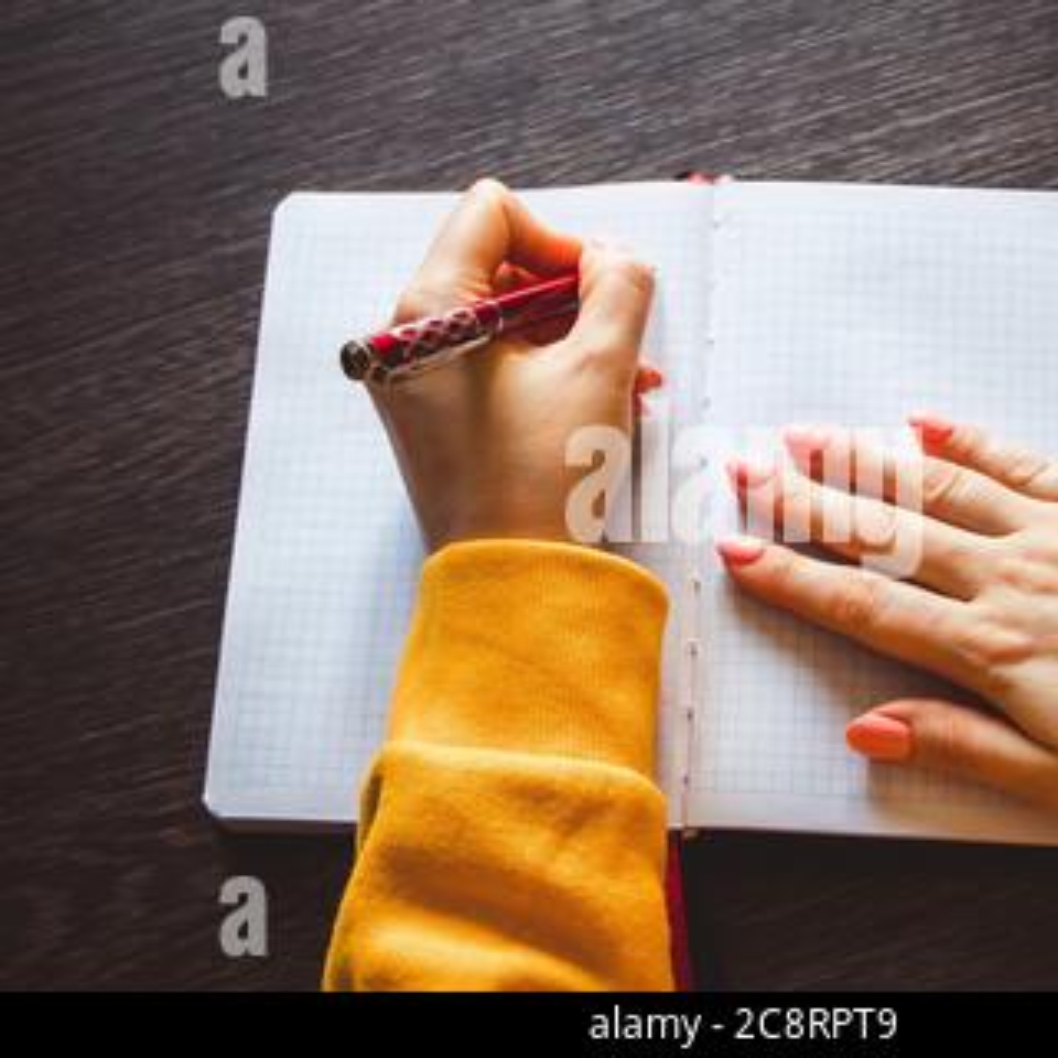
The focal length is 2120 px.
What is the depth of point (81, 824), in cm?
66.7
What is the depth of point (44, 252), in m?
0.72
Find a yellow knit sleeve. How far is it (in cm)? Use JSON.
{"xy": [517, 785], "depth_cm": 60.0}
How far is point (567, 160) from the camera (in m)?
0.72
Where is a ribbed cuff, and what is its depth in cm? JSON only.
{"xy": [533, 652], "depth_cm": 62.4}
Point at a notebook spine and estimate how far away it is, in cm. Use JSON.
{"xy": [699, 550], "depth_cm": 67.1}
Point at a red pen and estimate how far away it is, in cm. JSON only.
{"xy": [457, 332], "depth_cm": 64.3}
